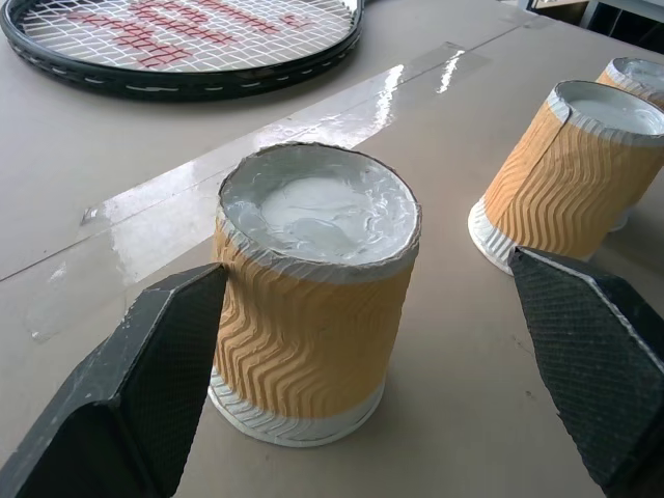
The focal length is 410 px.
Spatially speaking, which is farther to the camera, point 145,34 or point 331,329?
point 145,34

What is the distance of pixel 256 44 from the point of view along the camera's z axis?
37.2 centimetres

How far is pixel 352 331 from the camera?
11.3cm

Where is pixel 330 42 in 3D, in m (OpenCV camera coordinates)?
(-0.001, -0.206, 0.402)

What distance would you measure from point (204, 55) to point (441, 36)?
291 mm

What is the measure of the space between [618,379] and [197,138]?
266mm

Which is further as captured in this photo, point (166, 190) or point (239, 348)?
point (166, 190)

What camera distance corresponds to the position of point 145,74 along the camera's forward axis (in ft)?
0.924

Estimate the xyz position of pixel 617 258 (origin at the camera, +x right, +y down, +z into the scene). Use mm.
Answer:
(170, 5, 240)

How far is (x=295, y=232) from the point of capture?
11.0cm

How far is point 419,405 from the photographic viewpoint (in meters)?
0.157

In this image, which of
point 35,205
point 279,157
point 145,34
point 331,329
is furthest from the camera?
point 145,34

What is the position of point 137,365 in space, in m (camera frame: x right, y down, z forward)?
(-0.029, 0.017, 0.061)

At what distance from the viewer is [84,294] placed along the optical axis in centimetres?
17.4

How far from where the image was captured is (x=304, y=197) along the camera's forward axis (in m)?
0.123

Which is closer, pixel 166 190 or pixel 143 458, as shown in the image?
pixel 143 458

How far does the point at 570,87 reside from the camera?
196 millimetres

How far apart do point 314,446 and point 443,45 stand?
0.463 metres

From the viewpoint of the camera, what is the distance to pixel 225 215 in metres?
0.109

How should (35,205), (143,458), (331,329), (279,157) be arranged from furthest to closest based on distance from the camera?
1. (35,205)
2. (279,157)
3. (331,329)
4. (143,458)

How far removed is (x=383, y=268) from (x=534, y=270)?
0.035 m

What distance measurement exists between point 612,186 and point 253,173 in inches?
6.44

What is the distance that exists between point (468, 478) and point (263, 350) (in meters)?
0.086
